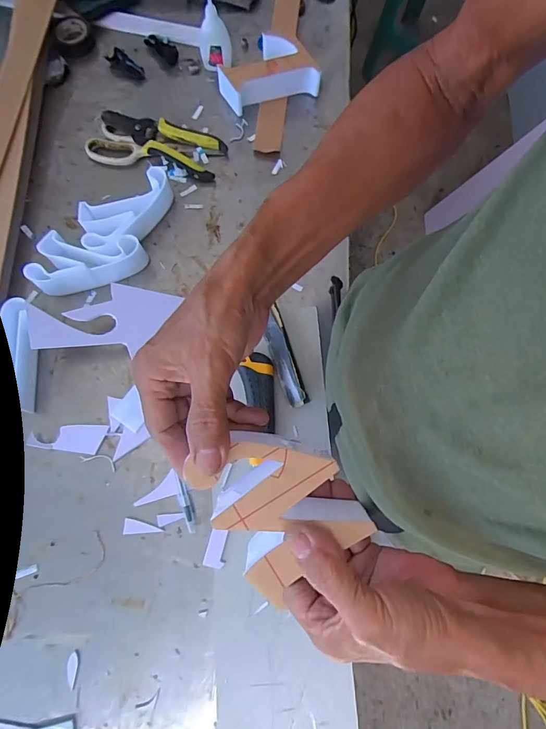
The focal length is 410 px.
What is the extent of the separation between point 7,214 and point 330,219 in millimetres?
471

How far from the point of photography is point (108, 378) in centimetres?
50.2

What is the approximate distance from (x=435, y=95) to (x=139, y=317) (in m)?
0.369

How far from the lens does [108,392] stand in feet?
1.636

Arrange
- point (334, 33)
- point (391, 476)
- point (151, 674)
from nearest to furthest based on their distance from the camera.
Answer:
point (391, 476), point (151, 674), point (334, 33)

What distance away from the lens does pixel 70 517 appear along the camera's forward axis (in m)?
0.460

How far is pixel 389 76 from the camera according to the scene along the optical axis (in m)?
0.295

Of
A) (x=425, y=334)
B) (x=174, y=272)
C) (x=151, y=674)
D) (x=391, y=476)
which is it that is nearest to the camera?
(x=425, y=334)

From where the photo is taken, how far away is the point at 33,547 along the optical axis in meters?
0.451

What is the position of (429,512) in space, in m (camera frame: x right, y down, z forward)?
(0.110, 0.104, 0.288)

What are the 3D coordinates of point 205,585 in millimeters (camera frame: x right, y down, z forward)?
(-73, 238, 443)

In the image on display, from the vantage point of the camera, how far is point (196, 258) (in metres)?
0.541

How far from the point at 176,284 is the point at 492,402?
0.409m

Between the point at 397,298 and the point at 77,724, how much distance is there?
0.512 meters

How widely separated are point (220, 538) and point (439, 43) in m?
0.478

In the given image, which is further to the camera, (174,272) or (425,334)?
(174,272)

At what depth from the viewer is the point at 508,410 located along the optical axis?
0.736ft

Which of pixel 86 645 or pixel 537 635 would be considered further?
pixel 86 645

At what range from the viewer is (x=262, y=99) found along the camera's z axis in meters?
0.594

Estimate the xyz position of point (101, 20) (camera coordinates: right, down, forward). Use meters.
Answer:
(-0.261, -0.523, 0.625)

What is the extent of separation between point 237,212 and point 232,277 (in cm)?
34.0

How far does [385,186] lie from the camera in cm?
31.0
